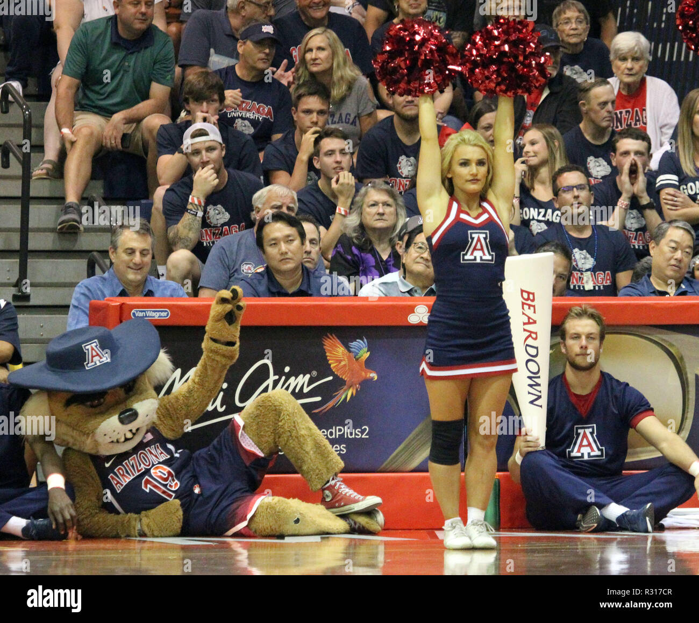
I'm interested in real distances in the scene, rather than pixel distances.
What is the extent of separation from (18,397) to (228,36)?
780 centimetres

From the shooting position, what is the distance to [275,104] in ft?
57.0

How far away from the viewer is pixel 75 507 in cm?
1040

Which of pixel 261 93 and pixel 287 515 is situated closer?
pixel 287 515

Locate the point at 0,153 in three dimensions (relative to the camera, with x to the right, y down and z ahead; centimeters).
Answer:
(-285, -129, 1755)

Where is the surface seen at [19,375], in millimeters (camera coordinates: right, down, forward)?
(-1595, 310, 10344)

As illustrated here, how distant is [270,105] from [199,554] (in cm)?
882

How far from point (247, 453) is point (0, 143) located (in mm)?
7832

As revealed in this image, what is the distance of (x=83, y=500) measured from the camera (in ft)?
34.2

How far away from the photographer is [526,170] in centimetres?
1616

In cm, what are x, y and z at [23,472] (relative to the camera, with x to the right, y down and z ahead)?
(-164, 81, 1077)

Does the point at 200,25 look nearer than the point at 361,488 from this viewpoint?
No

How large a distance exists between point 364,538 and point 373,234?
443 centimetres

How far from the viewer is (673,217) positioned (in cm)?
1545

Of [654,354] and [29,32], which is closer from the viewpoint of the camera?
[654,354]

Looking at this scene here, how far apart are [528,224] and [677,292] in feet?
8.28

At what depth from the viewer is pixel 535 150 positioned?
634 inches

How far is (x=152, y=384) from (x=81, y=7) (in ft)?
25.0

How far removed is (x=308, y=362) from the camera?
11.4 metres

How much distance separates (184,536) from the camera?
10.6m

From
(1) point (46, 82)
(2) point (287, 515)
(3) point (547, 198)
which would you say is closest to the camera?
(2) point (287, 515)

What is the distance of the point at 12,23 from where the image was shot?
18.7 meters

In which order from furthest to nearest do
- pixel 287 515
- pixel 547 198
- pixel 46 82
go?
pixel 46 82 > pixel 547 198 > pixel 287 515
